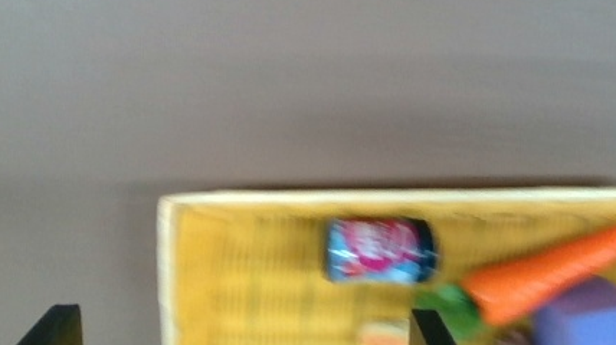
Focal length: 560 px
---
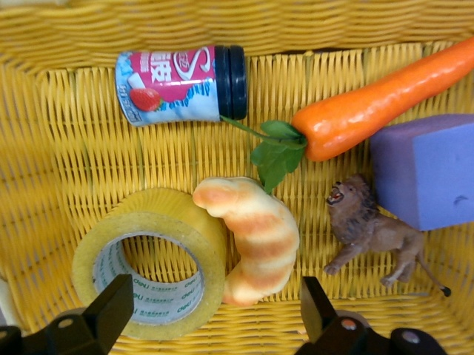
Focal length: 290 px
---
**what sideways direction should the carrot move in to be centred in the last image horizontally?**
Left.

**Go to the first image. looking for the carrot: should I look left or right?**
Right.

